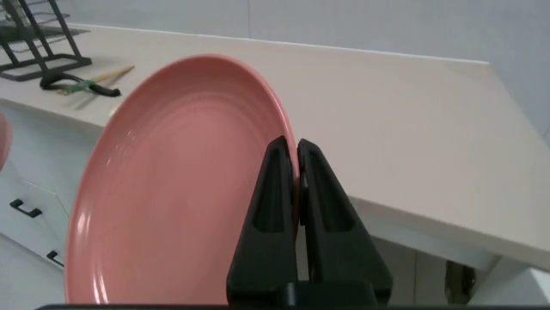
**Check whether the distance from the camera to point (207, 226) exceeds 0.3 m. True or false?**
False

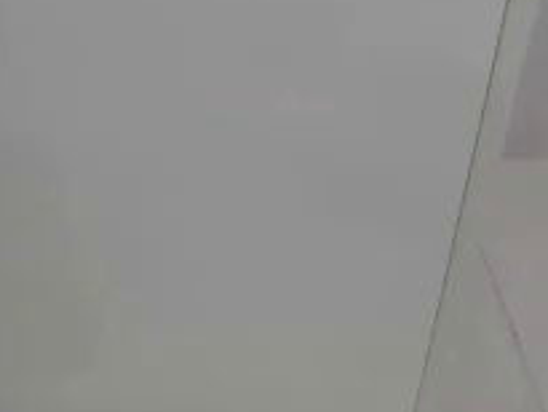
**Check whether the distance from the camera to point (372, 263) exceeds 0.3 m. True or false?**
True

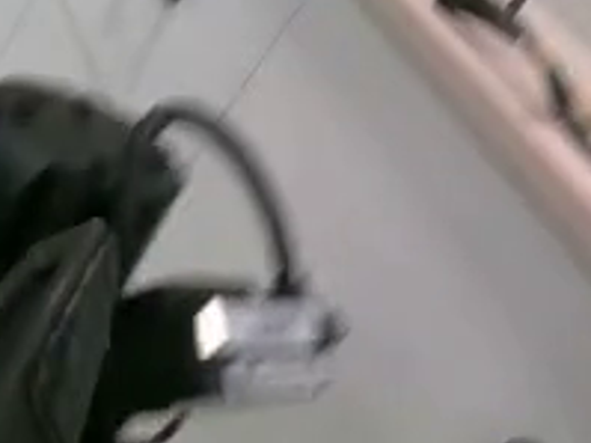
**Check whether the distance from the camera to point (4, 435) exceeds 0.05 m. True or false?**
True

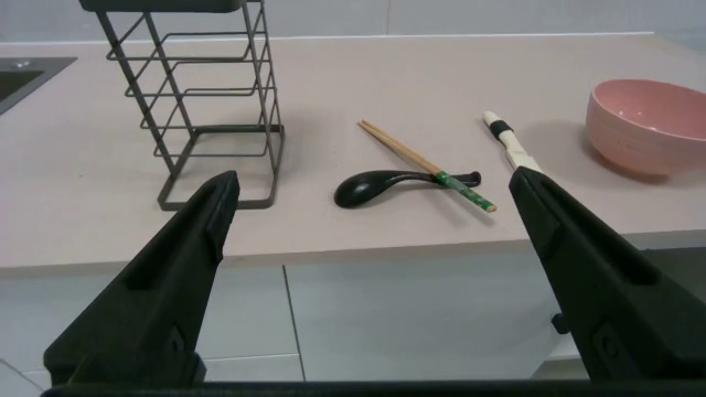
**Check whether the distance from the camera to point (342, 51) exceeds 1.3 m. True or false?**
False

